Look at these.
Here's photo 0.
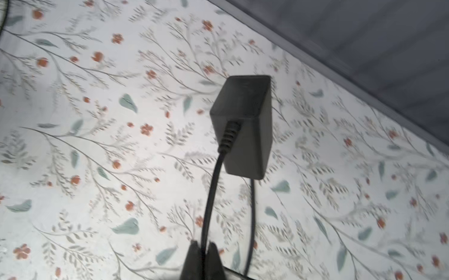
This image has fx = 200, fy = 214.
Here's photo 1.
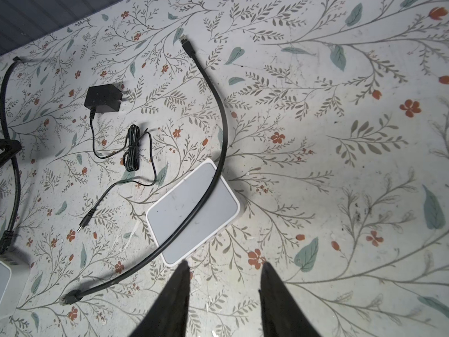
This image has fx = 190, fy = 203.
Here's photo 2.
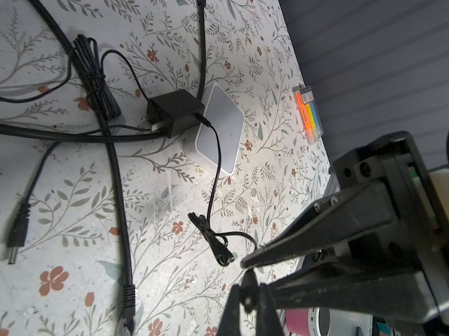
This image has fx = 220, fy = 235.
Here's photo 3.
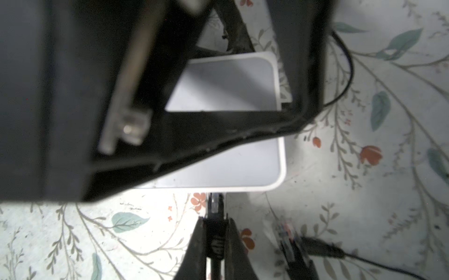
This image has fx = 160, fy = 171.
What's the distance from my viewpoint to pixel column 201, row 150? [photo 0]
Looks like 29.7 centimeters.
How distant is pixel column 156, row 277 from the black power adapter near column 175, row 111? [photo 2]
Around 15.3 centimeters.
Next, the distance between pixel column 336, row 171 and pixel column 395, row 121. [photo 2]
My estimate is 58.8 centimeters.
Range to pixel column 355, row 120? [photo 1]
Somewhere near 19.7 centimeters.
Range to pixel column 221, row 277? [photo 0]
Its depth is about 7.3 centimeters.
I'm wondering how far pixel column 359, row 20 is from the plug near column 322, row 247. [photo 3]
About 13.5 centimeters apart.
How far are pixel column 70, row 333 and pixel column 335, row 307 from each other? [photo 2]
I get 18.4 centimeters.
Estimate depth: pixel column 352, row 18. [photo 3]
Estimated at 10.3 centimeters.
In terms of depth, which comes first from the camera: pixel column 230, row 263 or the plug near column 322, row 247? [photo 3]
Pixel column 230, row 263 is closer.
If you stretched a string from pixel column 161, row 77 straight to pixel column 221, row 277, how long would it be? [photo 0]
~28.3 centimeters
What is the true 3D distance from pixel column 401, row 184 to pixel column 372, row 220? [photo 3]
The distance is about 2.5 centimeters.
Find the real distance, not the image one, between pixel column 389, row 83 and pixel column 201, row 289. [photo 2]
My estimate is 63.8 centimeters.
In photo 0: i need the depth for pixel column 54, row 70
About 26.4 centimeters.
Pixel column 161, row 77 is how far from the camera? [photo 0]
I'd estimate 30.2 centimeters.
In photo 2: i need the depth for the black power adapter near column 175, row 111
22.4 centimeters or so.
